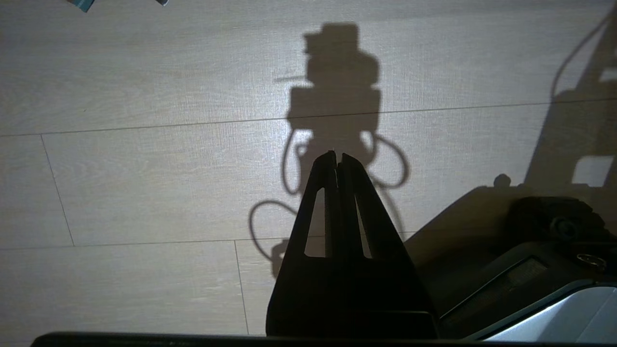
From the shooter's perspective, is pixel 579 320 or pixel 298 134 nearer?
pixel 579 320

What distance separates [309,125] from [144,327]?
1.624 feet

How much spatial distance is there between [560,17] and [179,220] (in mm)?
642

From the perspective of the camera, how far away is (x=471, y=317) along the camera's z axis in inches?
12.31

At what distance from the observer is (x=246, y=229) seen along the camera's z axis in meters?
0.53

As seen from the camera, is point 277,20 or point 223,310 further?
point 223,310

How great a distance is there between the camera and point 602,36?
43.3 centimetres

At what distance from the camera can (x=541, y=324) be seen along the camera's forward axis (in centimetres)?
27.3

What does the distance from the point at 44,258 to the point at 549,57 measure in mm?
883

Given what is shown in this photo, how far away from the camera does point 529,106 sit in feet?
1.51

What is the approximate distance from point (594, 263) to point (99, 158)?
2.133 ft

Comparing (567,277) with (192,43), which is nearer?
(567,277)

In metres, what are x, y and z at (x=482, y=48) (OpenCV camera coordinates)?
(0.245, -0.180, 0.441)

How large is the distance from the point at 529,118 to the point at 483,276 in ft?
0.89

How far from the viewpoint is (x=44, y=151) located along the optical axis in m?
0.50

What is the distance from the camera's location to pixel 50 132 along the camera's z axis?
1.620 feet

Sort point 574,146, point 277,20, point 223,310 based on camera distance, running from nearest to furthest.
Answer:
point 277,20 < point 574,146 < point 223,310

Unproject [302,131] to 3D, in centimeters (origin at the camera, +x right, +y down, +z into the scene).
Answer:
(-1.0, -6.9, 48.0)

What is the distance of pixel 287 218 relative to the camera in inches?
20.49

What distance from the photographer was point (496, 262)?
1.119 feet

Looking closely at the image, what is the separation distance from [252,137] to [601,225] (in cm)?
48.0

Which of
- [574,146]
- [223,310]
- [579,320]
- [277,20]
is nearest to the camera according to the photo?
[579,320]

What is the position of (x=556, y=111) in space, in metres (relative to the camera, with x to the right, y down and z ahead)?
(0.367, -0.096, 0.462)
